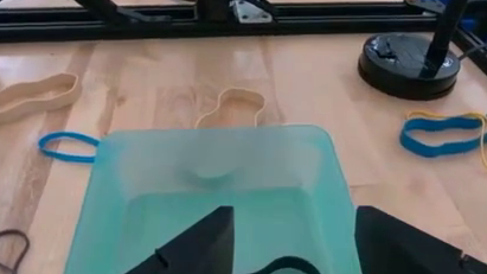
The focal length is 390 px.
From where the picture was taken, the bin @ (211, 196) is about 34.8 centimeters away.
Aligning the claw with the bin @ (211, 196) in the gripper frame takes 5.2 centimeters to the left and 10.1 centimeters down.
